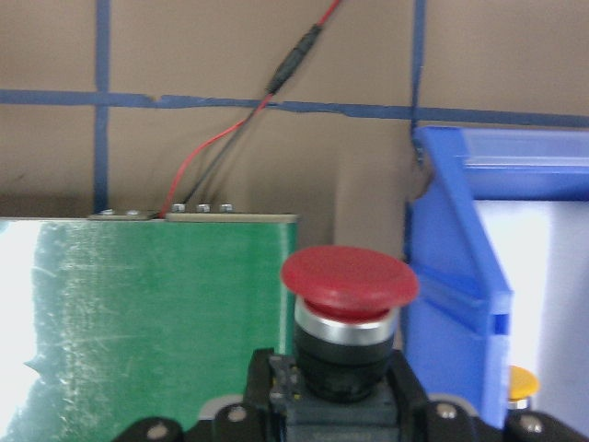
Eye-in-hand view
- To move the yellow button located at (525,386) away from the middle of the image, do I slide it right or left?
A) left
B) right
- B)
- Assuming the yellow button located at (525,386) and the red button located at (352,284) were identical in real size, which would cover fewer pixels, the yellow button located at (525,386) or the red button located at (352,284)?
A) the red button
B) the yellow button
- B)
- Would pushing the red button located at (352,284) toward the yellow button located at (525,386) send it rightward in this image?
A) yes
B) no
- A)
